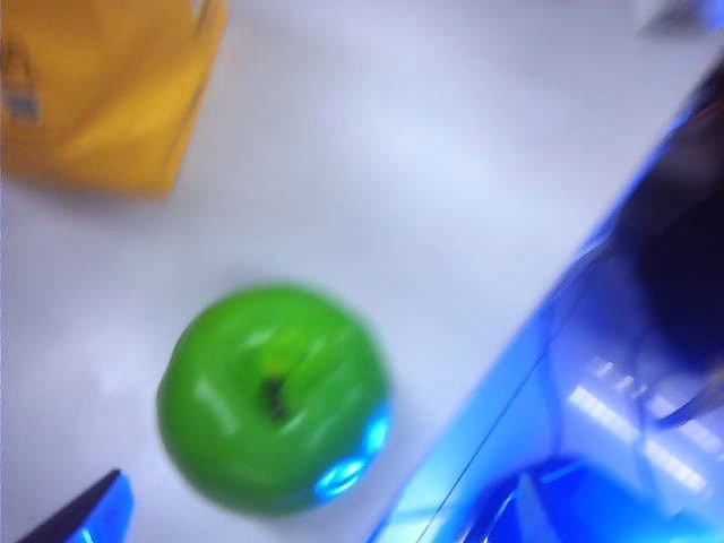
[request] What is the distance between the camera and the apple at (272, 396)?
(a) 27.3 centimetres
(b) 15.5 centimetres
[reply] (b) 15.5 centimetres
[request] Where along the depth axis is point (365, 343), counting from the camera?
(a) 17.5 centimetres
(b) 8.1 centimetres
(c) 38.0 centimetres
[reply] (a) 17.5 centimetres
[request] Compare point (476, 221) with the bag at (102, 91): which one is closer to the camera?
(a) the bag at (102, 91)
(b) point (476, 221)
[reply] (a) the bag at (102, 91)
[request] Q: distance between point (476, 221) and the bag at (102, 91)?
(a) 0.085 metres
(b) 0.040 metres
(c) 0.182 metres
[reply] (c) 0.182 metres
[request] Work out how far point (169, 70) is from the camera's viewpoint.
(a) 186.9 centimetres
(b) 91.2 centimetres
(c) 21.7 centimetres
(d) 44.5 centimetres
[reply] (c) 21.7 centimetres
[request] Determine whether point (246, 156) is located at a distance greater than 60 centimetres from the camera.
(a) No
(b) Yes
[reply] (a) No
